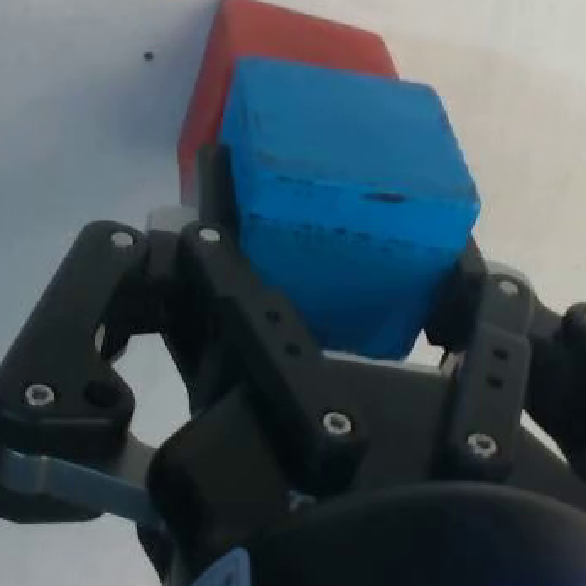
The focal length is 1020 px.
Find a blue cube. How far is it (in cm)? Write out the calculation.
Location: (358, 205)
Edge pixels: (237, 193), (468, 233)
Size in pixels = √((468 - 237)² + (233 - 193)²) = 234 px
Actual size ≈ 4.4 cm
Depth = focal length × actual size / size in pixels = 1020 × 4.4 / 234 = 19.2 cm
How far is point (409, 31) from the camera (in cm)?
30.4
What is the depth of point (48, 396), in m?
0.15
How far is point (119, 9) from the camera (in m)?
0.30
